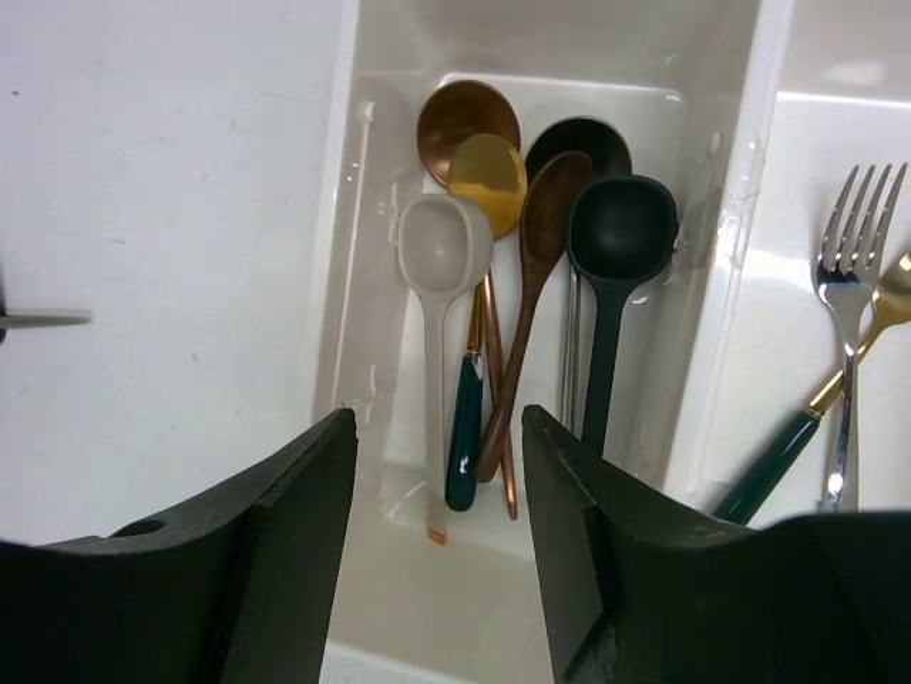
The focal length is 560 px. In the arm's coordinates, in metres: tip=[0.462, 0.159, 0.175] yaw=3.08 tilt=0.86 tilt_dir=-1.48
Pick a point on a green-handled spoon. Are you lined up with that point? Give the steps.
Green-handled spoon: pixel (738, 506)
Where the gripper would land, going straight down: (495, 379)
Offset right in the picture ≈ 0.114 m
Offset up in the picture ≈ -0.060 m
Picture right, in the arm's axes = (cos(yaw), sin(yaw)) = (cos(3.08), sin(3.08)) = (-0.998, 0.062)
Picture up, in the arm's axes = (-sin(yaw), cos(yaw)) = (-0.062, -0.998)
Move = offset right * picture right + offset up * picture up = 0.114 * (-0.998, 0.062) + (-0.060) * (-0.062, -0.998) = (-0.110, 0.067) m
Target = tip + move = (0.462, 0.159) + (-0.110, 0.067) = (0.352, 0.226) m
Distance to move = sqrt((-0.110)^2 + 0.067^2) = 0.129 m
Lined up (within 0.02 m)? 0.129 >= 0.02, so no
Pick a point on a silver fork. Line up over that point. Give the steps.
Silver fork: pixel (846, 274)
Where the gripper would land, going straight down: (495, 379)
Offset right in the picture ≈ 0.158 m
Offset up in the picture ≈ 0.047 m
Picture right, in the arm's axes = (cos(yaw), sin(yaw)) = (cos(3.08), sin(3.08)) = (-0.998, 0.062)
Picture up, in the arm's axes = (-sin(yaw), cos(yaw)) = (-0.062, -0.998)
Move = offset right * picture right + offset up * picture up = 0.158 * (-0.998, 0.062) + 0.047 * (-0.062, -0.998) = (-0.161, -0.037) m
Target = tip + move = (0.462, 0.159) + (-0.161, -0.037) = (0.301, 0.122) m
Distance to move = sqrt((-0.161)^2 + (-0.037)^2) = 0.165 m
Lined up already (within 0.02 m)? 0.165 >= 0.02, so no
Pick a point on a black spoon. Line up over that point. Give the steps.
Black spoon: pixel (624, 214)
Where the gripper would land, going straight down: (495, 379)
Offset right in the picture ≈ 0.059 m
Offset up in the picture ≈ 0.072 m
Picture right, in the arm's axes = (cos(yaw), sin(yaw)) = (cos(3.08), sin(3.08)) = (-0.998, 0.062)
Picture up, in the arm's axes = (-sin(yaw), cos(yaw)) = (-0.062, -0.998)
Move = offset right * picture right + offset up * picture up = 0.059 * (-0.998, 0.062) + 0.072 * (-0.062, -0.998) = (-0.063, -0.068) m
Target = tip + move = (0.462, 0.159) + (-0.063, -0.068) = (0.399, 0.091) m
Distance to move = sqrt((-0.063)^2 + (-0.068)^2) = 0.093 m
Lined up already (within 0.02 m)? 0.093 >= 0.02, so no
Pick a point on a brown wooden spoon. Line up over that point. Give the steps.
Brown wooden spoon: pixel (555, 188)
Where the gripper would land, going straight down: (495, 379)
Offset right in the picture ≈ 0.031 m
Offset up in the picture ≈ 0.085 m
Picture right, in the arm's axes = (cos(yaw), sin(yaw)) = (cos(3.08), sin(3.08)) = (-0.998, 0.062)
Picture up, in the arm's axes = (-sin(yaw), cos(yaw)) = (-0.062, -0.998)
Move = offset right * picture right + offset up * picture up = 0.031 * (-0.998, 0.062) + 0.085 * (-0.062, -0.998) = (-0.036, -0.083) m
Target = tip + move = (0.462, 0.159) + (-0.036, -0.083) = (0.426, 0.076) m
Distance to move = sqrt((-0.036)^2 + (-0.083)^2) = 0.090 m
Lined up already (within 0.02 m)? 0.090 >= 0.02, so no
